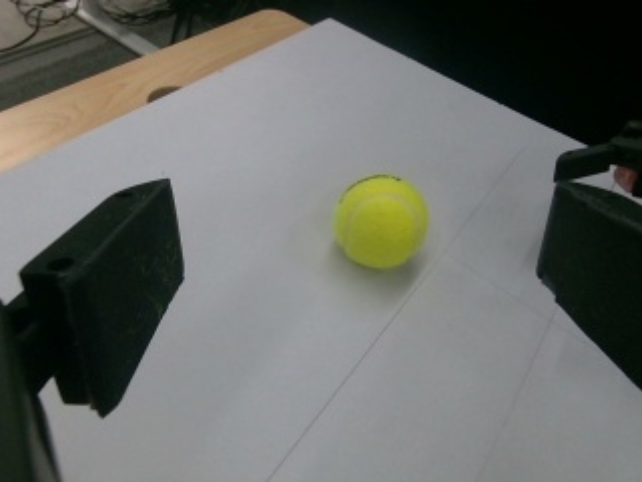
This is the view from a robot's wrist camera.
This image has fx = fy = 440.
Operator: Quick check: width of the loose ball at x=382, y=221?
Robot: The loose ball at x=382, y=221: about 6.5 cm.
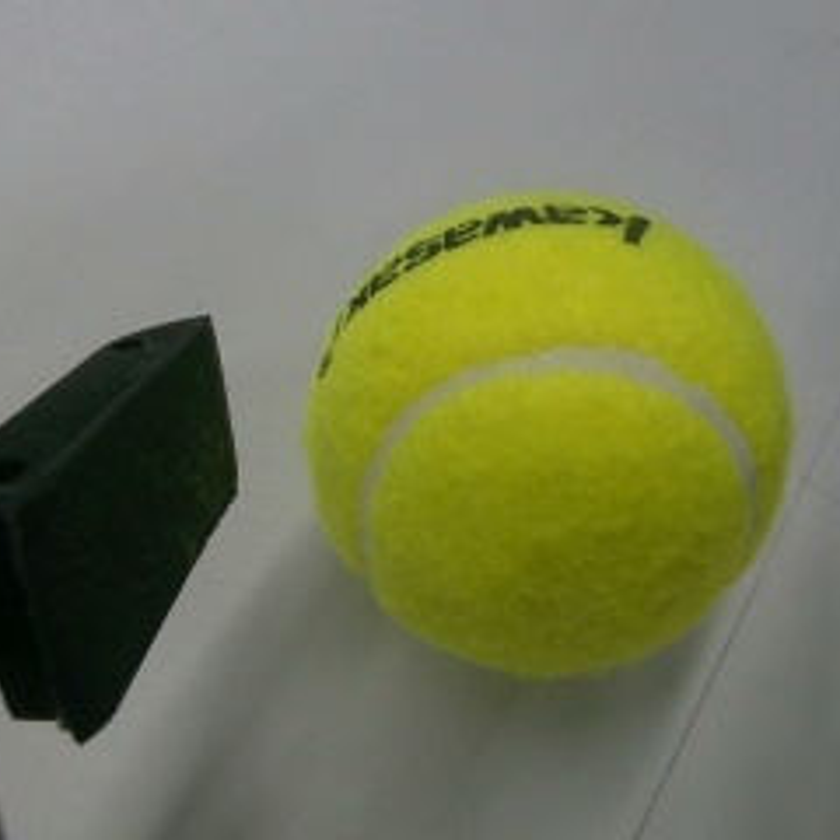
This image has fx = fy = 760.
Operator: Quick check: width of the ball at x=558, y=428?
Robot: The ball at x=558, y=428: about 5.8 cm.
